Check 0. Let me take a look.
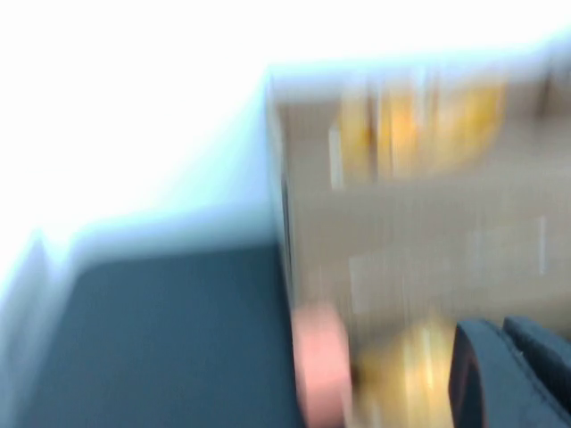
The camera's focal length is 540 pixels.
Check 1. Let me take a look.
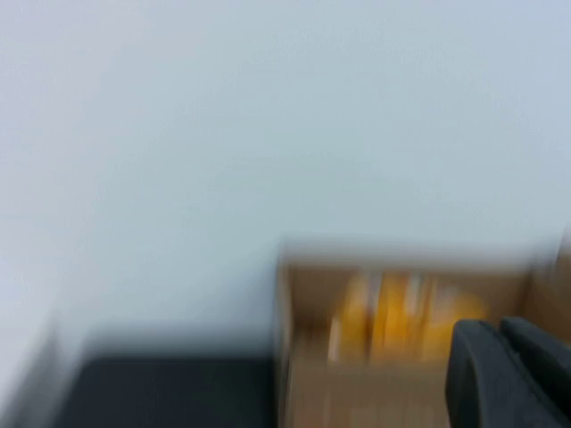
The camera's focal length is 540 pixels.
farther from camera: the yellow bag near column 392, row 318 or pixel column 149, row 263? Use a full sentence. Of the yellow bag near column 392, row 318 and pixel column 149, row 263, the more remote from the camera is pixel column 149, row 263.
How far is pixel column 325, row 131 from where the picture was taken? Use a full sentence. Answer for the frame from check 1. In camera coordinates, pixel column 325, row 131 has a depth of 57.6 cm.
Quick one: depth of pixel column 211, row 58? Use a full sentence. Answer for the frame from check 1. The depth of pixel column 211, row 58 is 53.9 cm.
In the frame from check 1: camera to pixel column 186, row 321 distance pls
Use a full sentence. The range from the camera to pixel column 186, row 321 is 67.2 cm.
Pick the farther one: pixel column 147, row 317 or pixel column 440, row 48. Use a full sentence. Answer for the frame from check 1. Seen from the camera, of pixel column 147, row 317 and pixel column 440, row 48 the further one is pixel column 147, row 317.
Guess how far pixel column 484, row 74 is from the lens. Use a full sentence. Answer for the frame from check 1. By my estimate, pixel column 484, row 74 is 55.6 cm from the camera.
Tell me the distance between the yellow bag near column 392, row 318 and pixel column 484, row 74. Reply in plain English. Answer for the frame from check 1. Straight-line distance, the yellow bag near column 392, row 318 to pixel column 484, row 74: 26.6 cm.
